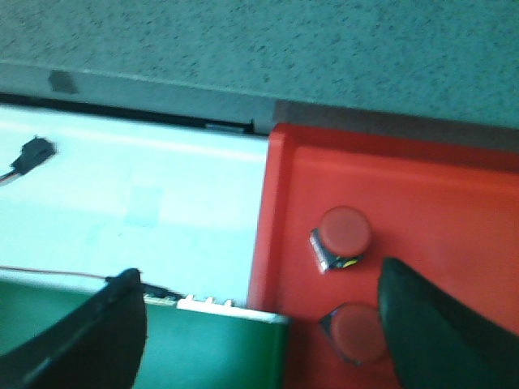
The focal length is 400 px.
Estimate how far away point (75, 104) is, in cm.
41.8
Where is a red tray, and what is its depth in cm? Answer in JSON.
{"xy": [439, 203], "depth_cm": 36.3}
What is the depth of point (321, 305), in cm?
33.9
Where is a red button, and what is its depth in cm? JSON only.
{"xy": [345, 230], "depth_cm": 28.2}
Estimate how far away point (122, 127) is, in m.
0.405
